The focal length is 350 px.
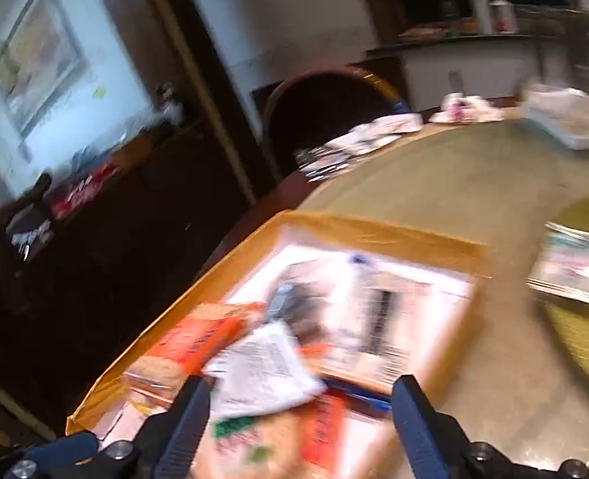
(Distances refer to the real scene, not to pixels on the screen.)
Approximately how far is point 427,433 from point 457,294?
7.58 inches

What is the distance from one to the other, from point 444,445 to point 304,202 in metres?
0.482

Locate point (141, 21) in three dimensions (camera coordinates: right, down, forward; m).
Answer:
(-0.616, -0.927, 1.131)

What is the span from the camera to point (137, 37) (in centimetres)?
118.1

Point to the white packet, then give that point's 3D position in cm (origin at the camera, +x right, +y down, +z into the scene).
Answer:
(266, 374), at (-1.7, 8.0, 19.5)

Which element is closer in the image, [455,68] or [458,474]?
[458,474]

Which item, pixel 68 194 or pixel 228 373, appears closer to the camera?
pixel 228 373

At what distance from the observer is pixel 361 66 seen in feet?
4.606

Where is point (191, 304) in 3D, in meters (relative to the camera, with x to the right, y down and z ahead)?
(-0.094, 0.058, 0.305)

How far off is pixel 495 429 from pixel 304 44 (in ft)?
5.393

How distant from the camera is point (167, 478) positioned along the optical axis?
2.64 inches

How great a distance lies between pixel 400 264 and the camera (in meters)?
0.301

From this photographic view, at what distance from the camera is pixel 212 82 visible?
1.454 meters

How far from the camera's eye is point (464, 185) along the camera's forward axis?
1.451 feet

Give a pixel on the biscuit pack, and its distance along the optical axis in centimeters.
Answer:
(257, 460), 15.6 centimeters

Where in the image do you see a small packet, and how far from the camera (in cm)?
(572, 267), 21.6 cm

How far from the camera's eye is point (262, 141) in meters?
1.791

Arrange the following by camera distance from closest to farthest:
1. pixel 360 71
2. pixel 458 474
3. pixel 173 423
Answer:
pixel 458 474 → pixel 173 423 → pixel 360 71

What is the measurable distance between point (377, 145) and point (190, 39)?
117.6 cm

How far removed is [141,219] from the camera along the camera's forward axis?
1.070m
